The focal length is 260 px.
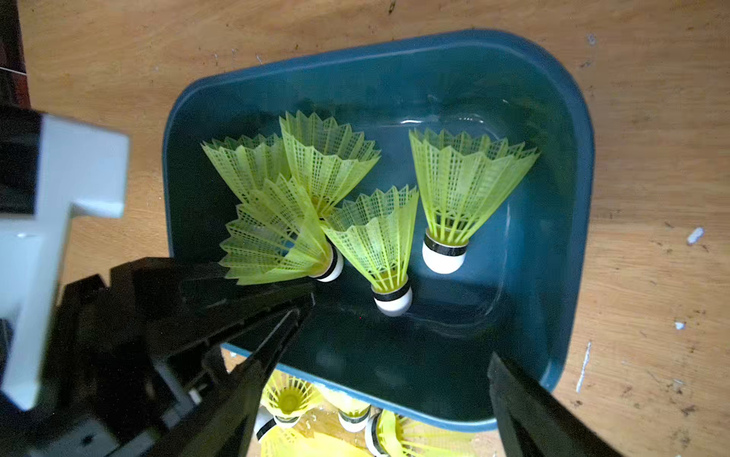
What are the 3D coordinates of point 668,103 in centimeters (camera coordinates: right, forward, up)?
(14.9, 12.6, 5.7)

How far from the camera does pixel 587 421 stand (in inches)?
6.07

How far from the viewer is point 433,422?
0.409 feet

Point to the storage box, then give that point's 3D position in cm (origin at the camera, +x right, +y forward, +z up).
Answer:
[569,237], at (7.6, 9.5, -0.4)

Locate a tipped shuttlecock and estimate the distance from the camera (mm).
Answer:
(276, 245), 168 mm

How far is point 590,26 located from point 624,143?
0.196ft

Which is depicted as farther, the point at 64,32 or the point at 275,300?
the point at 64,32

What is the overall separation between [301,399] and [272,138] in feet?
0.670

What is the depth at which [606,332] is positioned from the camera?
0.478 ft

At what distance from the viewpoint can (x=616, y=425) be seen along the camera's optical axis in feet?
0.488

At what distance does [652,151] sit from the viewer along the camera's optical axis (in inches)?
5.11

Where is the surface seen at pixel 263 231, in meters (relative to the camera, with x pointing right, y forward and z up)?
(-0.068, 0.168, -0.003)

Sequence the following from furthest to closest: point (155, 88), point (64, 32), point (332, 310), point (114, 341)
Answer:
point (64, 32) > point (155, 88) > point (332, 310) > point (114, 341)

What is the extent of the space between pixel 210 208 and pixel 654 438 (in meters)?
0.314

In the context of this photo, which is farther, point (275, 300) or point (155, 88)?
point (155, 88)

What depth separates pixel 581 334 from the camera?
150mm

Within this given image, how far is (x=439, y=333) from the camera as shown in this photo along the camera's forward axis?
0.176 m

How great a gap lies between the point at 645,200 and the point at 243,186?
0.231 meters

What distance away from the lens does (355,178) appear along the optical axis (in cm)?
17.1
